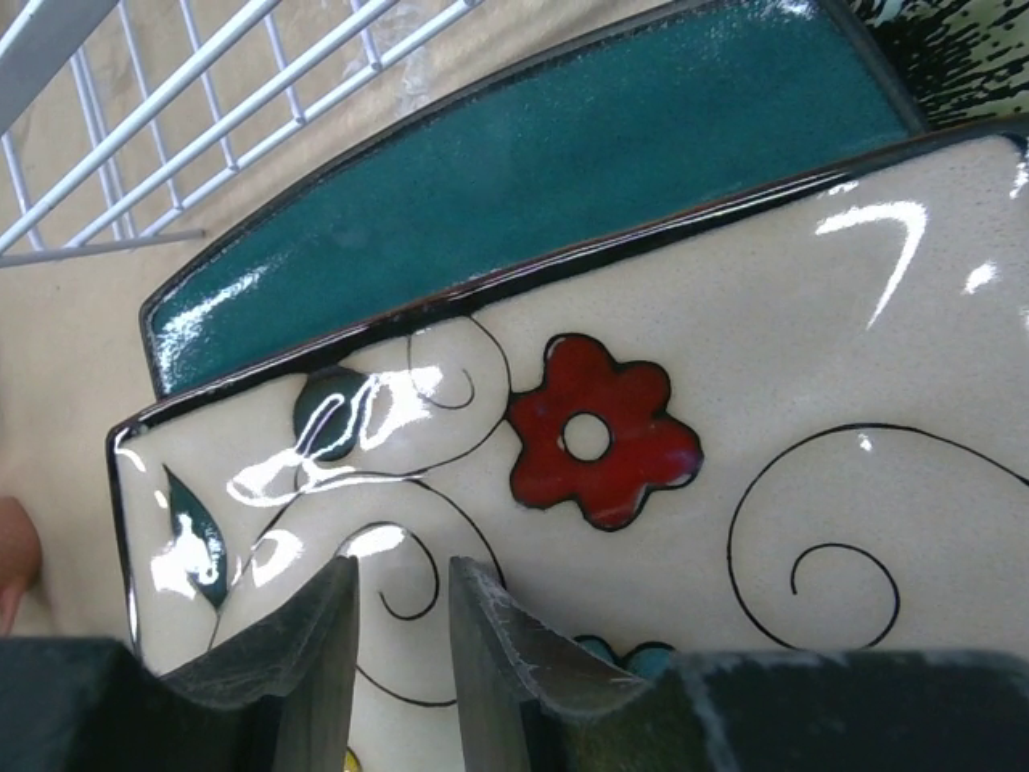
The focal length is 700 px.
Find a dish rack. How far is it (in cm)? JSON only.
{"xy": [40, 47], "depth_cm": 11.2}
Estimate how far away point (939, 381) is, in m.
0.10
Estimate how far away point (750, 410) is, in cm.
11.6
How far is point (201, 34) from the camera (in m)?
0.25
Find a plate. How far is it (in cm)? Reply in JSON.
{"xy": [722, 95], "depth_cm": 11.4}
